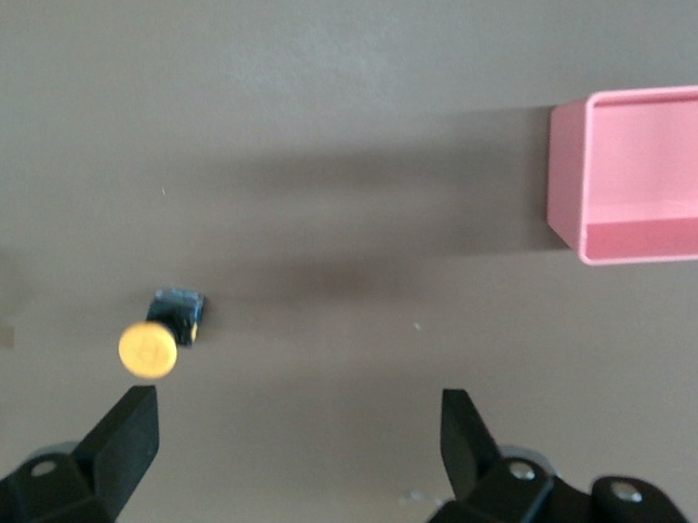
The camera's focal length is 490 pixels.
What depth does the camera see the yellow button at pixel x=149, y=348 at?
1: 92.7 centimeters
2: 54.6 centimeters
3: 32.1 centimeters
-> 3
Width of the yellow button at pixel x=149, y=348 please.
1: 3.8 centimeters
2: 2.0 centimeters
3: 7.4 centimeters
-> 1
How far off is the pink box from whoever took this picture?
1: 36.9 centimeters
2: 67.4 centimeters
-> 1
